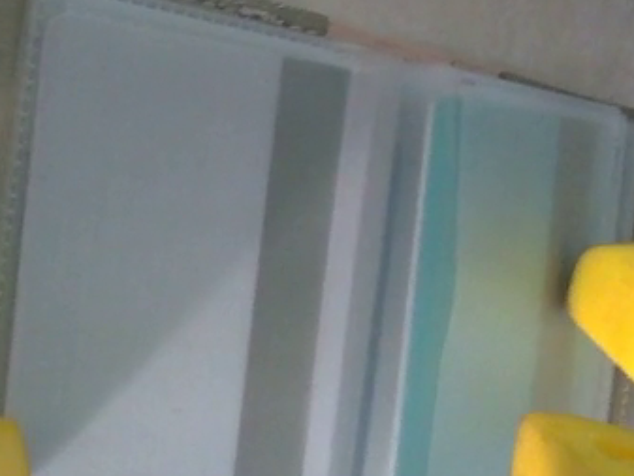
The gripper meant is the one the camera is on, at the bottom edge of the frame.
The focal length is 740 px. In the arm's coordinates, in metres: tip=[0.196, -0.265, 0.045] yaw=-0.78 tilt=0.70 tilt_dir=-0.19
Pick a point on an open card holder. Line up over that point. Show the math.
Open card holder: pixel (160, 324)
Going straight down, the gripper lands at: (190, 405)
Error right in the image: about -0.004 m
Error up in the image: about 0.013 m
Image right, in the arm's axes = (cos(yaw), sin(yaw)) = (cos(-0.78), sin(-0.78)) = (0.711, -0.703)
Image up, in the arm's axes = (-sin(yaw), cos(yaw)) = (0.703, 0.711)
Move = error right * image right + error up * image up = -0.004 * (0.711, -0.703) + 0.013 * (0.703, 0.711) = (0.006, 0.012) m
Target = tip + move = (0.196, -0.265) + (0.006, 0.012) = (0.202, -0.253) m
Distance to move = sqrt(0.006^2 + 0.012^2) = 0.013 m
Already lined up (within 0.02 m)? 0.013 < 0.02, so yes
